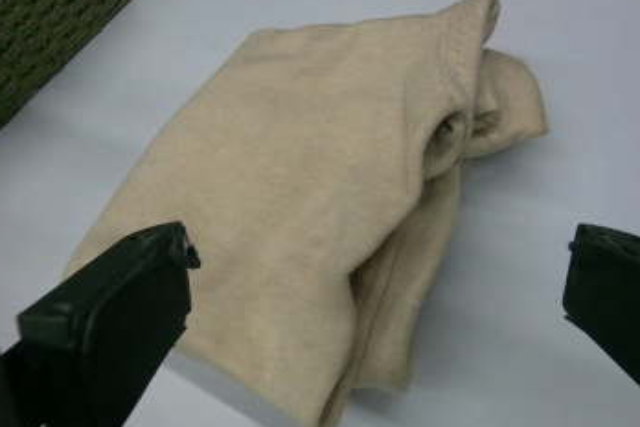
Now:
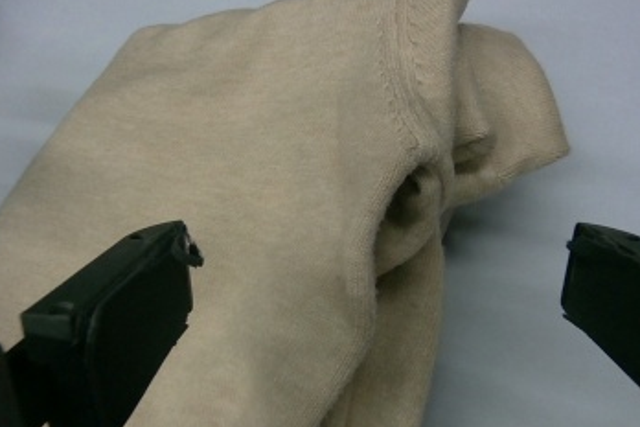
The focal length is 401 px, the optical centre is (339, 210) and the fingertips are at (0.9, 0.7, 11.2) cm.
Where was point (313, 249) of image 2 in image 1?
[382, 163]
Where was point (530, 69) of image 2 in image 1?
[528, 79]
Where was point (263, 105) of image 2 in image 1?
[350, 84]
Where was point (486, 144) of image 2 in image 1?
[494, 116]
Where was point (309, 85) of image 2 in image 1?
[384, 74]
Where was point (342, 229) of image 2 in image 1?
[401, 152]
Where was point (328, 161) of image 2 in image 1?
[394, 116]
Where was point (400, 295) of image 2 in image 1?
[430, 202]
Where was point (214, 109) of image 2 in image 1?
[314, 85]
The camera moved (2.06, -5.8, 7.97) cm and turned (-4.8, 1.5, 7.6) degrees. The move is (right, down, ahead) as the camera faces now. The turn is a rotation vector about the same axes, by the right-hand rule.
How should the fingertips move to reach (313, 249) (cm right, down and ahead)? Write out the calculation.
In image 1: (382, 163)
Lens distortion: small
Corrected for the turn = (382, 163) rotated by (4.8, -1.5, -7.6) degrees = (363, 124)
Parallax in y = 124 - 249 = -125 px
Pixels from centre = 124 - 210 = -86 px
Depth = (focal length × move down - pixels from centre × move ahead) / parallax = (401 × (-5.8) - (-86) × 7.97) / (-125) = (-2325.8 - (-685.42)) / (-125) = -1640.38 / (-125) = 13.1 cm
Right of the camera = (x - centre x) × depth / focal length = (313 - 339) × 13.1 / 401 = -0.8 cm
Down from the camera = (y - centre y) × depth / focal length = (249 - 210) × 13.1 / 401 = 1.3 cm
Offset = (right, down, depth) - fingertips = (-0.8, 1.3, 13.1) - (0.9, 0.7, 11.2) = (-1.7, 0.6, 1.9) cm
Between the fingers? no
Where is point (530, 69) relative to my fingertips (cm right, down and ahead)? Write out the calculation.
In image 1: (528, 79)
Lens distortion: small
Corrected for the turn = (528, 79) rotated by (4.8, -1.5, -7.6) degrees = (500, 18)
Parallax in y = 18 - 69 = -51 px
Pixels from centre = 18 - 210 = -192 px
Depth = (focal length × move down - pixels from centre × move ahead) / parallax = (401 × (-5.8) - (-192) × 7.97) / (-51) = (-2325.8 - (-1530.24)) / (-51) = -795.56 / (-51) = 15.6 cm
Right of the camera = (x - centre x) × depth / focal length = (530 - 339) × 15.6 / 401 = 7.4 cm
Down from the camera = (y - centre y) × depth / focal length = (69 - 210) × 15.6 / 401 = -5.5 cm
Offset = (right, down, depth) - fingertips = (7.4, -5.5, 15.6) - (0.9, 0.7, 11.2) = (6.5, -6.2, 4.4) cm
Between the fingers? no
